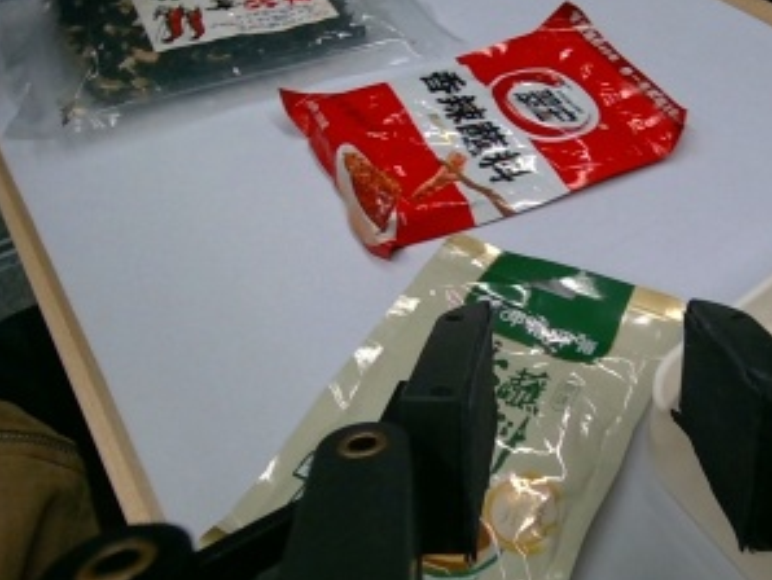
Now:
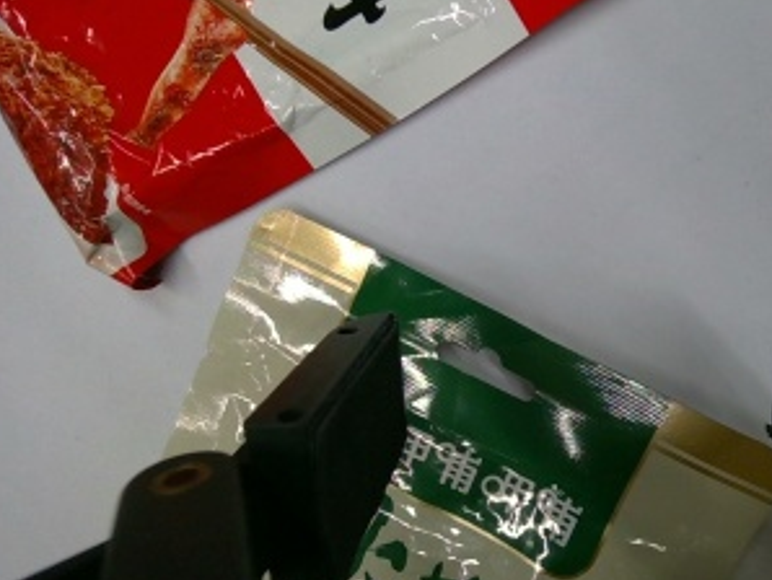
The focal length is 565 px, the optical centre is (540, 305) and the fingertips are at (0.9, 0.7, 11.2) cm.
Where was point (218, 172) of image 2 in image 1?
[440, 214]
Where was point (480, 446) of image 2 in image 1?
[548, 318]
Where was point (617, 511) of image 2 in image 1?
[614, 338]
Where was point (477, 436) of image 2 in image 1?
[547, 314]
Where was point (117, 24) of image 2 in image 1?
[410, 167]
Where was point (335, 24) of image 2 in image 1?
[494, 181]
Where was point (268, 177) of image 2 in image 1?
[457, 222]
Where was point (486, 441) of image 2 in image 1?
[551, 316]
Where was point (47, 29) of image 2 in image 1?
[383, 165]
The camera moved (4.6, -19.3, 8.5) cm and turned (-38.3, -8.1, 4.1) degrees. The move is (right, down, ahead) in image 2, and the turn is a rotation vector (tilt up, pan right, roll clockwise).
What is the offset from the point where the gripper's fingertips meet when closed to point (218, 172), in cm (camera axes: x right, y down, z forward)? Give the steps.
Same point in image 1: (440, 214)
Lens distortion: small
Without the rotation = (440, 214) rotated by (38.3, 8.1, -4.1) degrees = (472, -292)
Parallax in y = -292 - 172 = -464 px
Pixels from centre = -292 - 305 = -597 px
Depth = (focal length × move down - pixels from centre × move ahead) / parallax = (565 × (-19.3) - (-597) × 8.5) / (-464) = (-10904.5 - (-5074.5)) / (-464) = -5830 / (-464) = 12.6 cm
Right of the camera = (x - centre x) × depth / focal length = (218 - 540) × 12.6 / 565 = -7.2 cm
Down from the camera = (y - centre y) × depth / focal length = (172 - 305) × 12.6 / 565 = -3.0 cm
Offset = (right, down, depth) - fingertips = (-7.2, -3.0, 12.6) - (0.9, 0.7, 11.2) = (-8.1, -3.7, 1.4) cm
If I closed now, would that point be between the fingertips? no
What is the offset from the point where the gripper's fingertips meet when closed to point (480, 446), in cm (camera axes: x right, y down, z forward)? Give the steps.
Same point in image 1: (548, 318)
Lens distortion: small
Without the rotation = (548, 318) rotated by (38.3, 8.1, -4.1) degrees = (629, -129)
Parallax in y = -129 - 446 = -575 px
Pixels from centre = -129 - 305 = -434 px
Depth = (focal length × move down - pixels from centre × move ahead) / parallax = (565 × (-19.3) - (-434) × 8.5) / (-575) = (-10904.5 - (-3689)) / (-575) = -7215.5 / (-575) = 12.5 cm
Right of the camera = (x - centre x) × depth / focal length = (480 - 540) × 12.5 / 565 = -1.3 cm
Down from the camera = (y - centre y) × depth / focal length = (446 - 305) × 12.5 / 565 = 3.1 cm
Offset = (right, down, depth) - fingertips = (-1.3, 3.1, 12.5) - (0.9, 0.7, 11.2) = (-2.2, 2.4, 1.3) cm
If I closed now, would that point be between the fingertips? no
